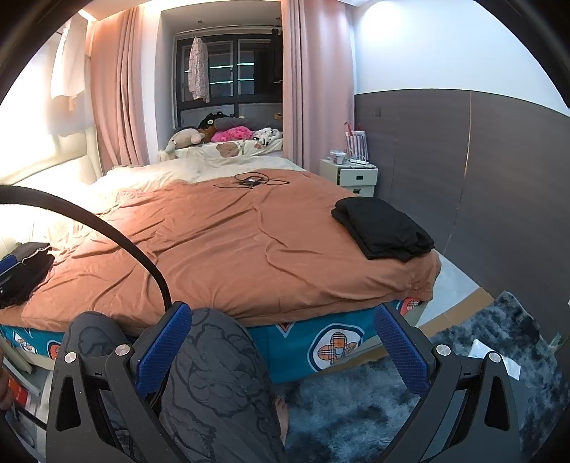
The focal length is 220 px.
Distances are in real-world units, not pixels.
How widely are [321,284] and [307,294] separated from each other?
0.03 meters

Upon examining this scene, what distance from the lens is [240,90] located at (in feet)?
7.20

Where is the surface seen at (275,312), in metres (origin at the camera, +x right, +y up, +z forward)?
(-0.015, -0.129, 0.376)

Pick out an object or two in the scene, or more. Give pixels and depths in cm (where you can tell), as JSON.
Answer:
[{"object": "shaggy dark blue rug", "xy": [469, 325]}, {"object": "white nightstand", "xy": [356, 176]}, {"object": "rust-orange bedspread", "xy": [232, 242], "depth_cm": 49.7}]

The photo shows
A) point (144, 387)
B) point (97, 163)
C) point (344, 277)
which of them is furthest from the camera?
point (97, 163)

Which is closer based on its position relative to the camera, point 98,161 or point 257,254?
point 257,254

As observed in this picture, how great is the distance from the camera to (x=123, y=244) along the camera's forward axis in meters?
0.16

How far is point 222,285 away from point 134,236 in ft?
1.23

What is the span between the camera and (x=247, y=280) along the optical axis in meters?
0.39

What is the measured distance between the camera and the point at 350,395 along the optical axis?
489mm

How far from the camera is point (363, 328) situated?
44.4 cm

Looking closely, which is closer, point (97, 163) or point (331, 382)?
point (331, 382)

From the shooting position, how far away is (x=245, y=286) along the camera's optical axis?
37.8cm

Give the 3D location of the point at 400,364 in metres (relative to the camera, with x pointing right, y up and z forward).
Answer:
(0.054, -0.058, 0.081)

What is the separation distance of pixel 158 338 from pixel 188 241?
1.473 ft

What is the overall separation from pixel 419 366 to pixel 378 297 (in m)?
0.39

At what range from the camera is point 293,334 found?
16.14 inches

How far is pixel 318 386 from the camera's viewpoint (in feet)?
1.70
